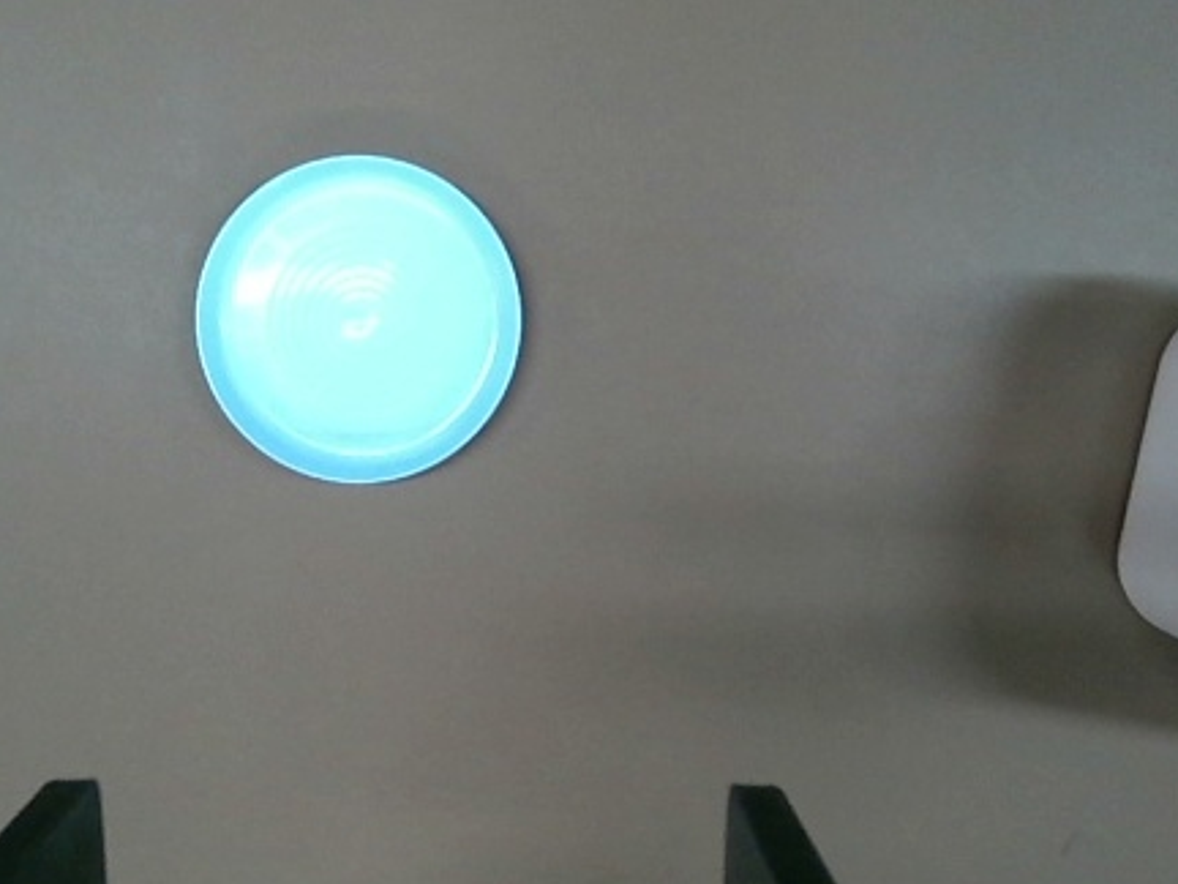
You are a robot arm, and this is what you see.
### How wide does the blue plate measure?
18.4 centimetres

